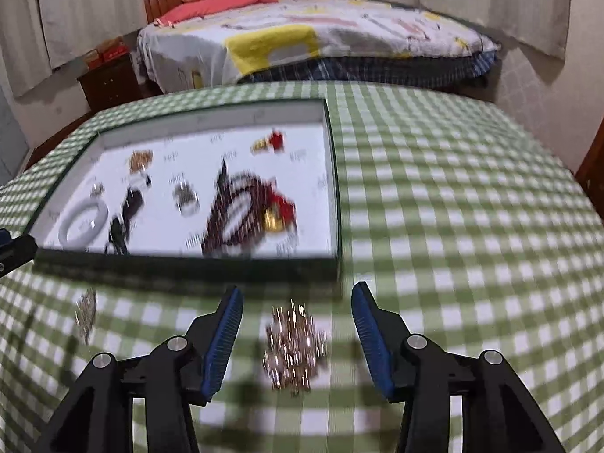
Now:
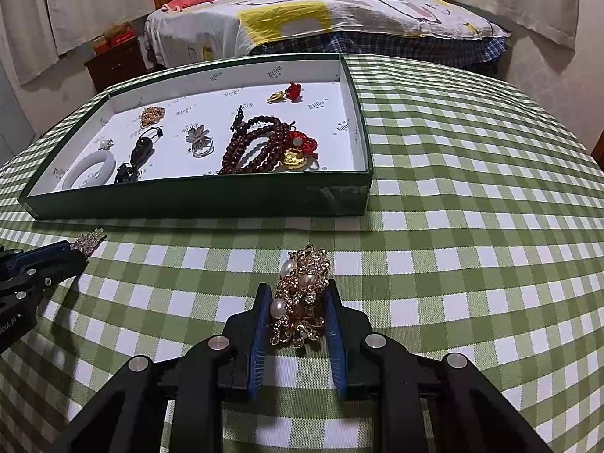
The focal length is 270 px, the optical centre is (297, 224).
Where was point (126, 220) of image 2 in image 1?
[123, 276]
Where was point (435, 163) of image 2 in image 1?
[409, 218]
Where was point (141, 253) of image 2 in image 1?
[139, 311]
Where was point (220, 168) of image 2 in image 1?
[205, 232]
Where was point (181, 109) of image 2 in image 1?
[169, 155]
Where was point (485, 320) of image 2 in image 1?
hidden
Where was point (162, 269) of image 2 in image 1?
[159, 327]
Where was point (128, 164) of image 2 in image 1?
[120, 219]
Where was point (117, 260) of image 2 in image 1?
[117, 317]
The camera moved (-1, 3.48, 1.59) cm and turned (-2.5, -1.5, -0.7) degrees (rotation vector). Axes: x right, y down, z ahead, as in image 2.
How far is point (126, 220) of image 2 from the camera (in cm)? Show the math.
Same point in image 1: (123, 276)
Lens distortion: too large to triangulate
Estimated depth ≈ 17.0 cm
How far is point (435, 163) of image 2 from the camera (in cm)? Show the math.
Same point in image 1: (409, 218)
Lens distortion: too large to triangulate
Estimated depth ≈ 18.2 cm
